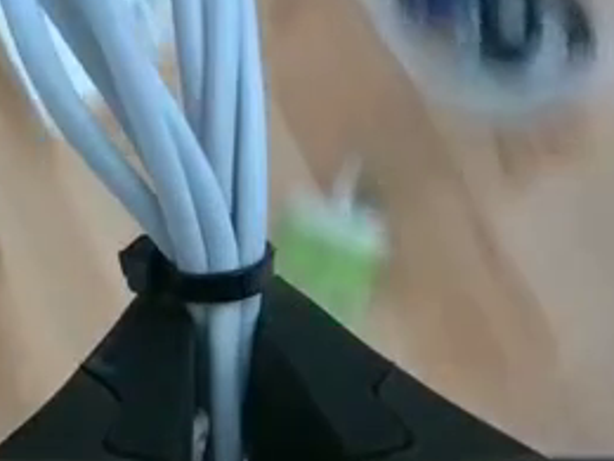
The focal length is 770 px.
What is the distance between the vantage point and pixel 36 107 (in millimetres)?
321

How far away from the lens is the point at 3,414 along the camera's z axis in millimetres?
305

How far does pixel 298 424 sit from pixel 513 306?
0.650ft

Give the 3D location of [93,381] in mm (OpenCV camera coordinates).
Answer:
(-20, 14, 71)

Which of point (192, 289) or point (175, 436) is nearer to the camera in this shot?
point (175, 436)

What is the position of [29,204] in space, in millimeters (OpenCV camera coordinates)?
(-119, -11, 316)

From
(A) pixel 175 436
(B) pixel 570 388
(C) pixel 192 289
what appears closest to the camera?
(A) pixel 175 436

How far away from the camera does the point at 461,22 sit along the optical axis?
278mm

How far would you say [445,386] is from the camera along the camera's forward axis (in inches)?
10.46

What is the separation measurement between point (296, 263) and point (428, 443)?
0.22 m

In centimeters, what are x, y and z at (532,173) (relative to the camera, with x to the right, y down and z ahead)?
(7.1, -1.9, 26.7)

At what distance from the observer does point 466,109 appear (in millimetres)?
274

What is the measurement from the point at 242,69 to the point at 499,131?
19.3cm

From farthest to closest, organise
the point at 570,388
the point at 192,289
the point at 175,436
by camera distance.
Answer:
the point at 570,388
the point at 192,289
the point at 175,436

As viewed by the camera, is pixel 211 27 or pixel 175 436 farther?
pixel 211 27

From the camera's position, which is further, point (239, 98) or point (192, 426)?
point (239, 98)

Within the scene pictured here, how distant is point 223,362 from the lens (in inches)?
3.46

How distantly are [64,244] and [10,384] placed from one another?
2.45 inches

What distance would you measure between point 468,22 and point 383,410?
0.751 ft

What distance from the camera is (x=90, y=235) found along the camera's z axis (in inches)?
12.07

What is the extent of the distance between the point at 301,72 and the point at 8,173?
0.14 m

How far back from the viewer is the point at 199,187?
0.283ft

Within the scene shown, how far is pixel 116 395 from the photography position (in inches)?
2.69
